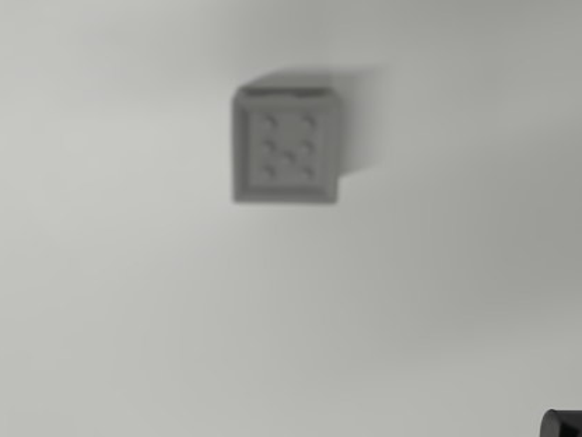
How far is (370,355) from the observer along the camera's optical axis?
1.462 ft

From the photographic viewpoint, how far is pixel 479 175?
41.5 centimetres

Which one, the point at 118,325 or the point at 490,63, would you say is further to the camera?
the point at 118,325

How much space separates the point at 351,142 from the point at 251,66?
0.07m

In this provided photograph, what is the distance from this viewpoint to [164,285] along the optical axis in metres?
0.43

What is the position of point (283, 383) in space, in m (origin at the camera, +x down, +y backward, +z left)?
(0.105, -0.450, 0.005)

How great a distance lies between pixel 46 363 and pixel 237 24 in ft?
0.79

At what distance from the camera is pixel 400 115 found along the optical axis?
1.330ft

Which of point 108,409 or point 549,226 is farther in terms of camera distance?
point 108,409

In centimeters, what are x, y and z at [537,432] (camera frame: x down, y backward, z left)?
(13.8, -46.1, -15.9)

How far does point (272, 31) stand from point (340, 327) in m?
0.18

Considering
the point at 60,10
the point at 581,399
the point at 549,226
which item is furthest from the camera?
the point at 581,399

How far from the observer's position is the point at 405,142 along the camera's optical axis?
1.344 feet

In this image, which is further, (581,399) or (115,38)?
(581,399)

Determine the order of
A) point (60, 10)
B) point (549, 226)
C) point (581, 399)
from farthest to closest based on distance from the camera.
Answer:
point (581, 399), point (549, 226), point (60, 10)

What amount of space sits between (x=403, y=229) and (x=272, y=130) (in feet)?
0.37

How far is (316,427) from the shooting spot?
0.46 meters

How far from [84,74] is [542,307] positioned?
30.4 cm

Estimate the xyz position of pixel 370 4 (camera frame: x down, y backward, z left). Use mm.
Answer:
(-116, -390, -43)

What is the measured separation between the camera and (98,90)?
401 mm

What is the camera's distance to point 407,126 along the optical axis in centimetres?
40.7

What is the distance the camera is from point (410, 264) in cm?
42.9

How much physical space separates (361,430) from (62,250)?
0.729 ft
